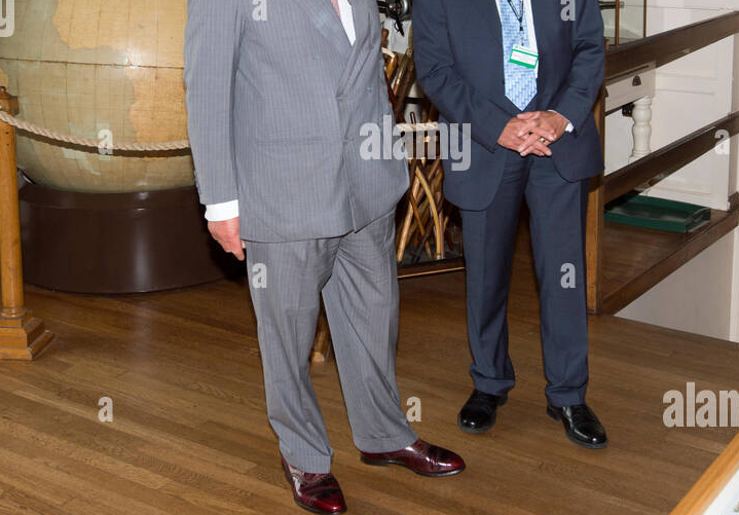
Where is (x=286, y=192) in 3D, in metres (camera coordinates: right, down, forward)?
(-0.24, -0.19, 3.45)

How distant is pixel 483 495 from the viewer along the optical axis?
3954 millimetres

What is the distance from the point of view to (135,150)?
17.6 feet

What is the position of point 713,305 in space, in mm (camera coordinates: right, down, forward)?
(2351, 330, 7930)

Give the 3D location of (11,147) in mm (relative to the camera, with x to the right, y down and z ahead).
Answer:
(-1616, -500, 5337)

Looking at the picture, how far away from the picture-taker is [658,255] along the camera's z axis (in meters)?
6.98

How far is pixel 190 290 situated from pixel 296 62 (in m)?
2.93

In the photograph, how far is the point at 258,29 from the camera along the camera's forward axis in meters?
3.36

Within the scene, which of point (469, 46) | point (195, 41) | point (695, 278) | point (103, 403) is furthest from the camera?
point (695, 278)

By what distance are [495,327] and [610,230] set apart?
3507 millimetres

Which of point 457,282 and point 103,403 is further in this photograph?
point 457,282

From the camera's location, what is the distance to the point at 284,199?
346 cm

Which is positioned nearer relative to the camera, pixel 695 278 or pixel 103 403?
pixel 103 403

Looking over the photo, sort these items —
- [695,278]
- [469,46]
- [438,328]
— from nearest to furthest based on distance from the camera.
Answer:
[469,46], [438,328], [695,278]

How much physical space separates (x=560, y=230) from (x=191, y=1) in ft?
4.99

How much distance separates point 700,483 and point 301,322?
6.10 feet

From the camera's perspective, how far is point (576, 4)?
3990 millimetres

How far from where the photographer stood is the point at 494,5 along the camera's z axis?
12.8 feet

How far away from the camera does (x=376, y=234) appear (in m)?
3.69

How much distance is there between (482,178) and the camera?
13.1 feet

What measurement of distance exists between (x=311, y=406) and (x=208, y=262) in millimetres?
2520

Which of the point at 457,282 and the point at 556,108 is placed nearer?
the point at 556,108

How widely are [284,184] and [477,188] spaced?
834mm
